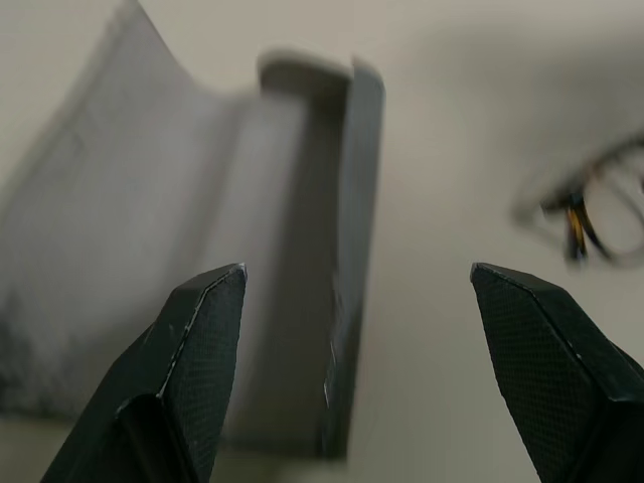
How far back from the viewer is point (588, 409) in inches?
2.33

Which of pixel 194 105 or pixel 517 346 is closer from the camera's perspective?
pixel 517 346

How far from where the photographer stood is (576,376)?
0.062 m

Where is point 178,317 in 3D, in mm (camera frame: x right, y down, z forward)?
(-25, 13, 69)

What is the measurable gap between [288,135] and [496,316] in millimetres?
135

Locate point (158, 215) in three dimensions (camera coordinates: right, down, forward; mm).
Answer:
(-70, -11, 167)

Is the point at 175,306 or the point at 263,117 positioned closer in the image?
the point at 175,306

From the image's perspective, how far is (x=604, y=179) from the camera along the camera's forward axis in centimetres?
19.7

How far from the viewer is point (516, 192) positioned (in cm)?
18.9

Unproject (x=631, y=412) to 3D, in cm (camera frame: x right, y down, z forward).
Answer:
(4.3, 2.4, 5.5)

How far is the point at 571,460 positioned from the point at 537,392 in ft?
0.038

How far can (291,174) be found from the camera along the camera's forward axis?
0.593 feet

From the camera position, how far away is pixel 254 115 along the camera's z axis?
0.653ft

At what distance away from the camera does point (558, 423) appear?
0.065 m

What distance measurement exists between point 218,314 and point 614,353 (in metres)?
0.071

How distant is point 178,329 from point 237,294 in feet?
0.107

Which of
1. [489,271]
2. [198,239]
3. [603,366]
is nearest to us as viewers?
[603,366]

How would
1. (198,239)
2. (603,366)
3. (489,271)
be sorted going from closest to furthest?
(603,366) → (489,271) → (198,239)

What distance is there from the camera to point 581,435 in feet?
0.199

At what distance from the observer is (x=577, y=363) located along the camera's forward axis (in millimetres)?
61

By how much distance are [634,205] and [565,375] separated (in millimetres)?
175

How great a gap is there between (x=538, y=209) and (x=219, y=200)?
0.484 ft

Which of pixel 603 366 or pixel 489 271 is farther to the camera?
pixel 489 271
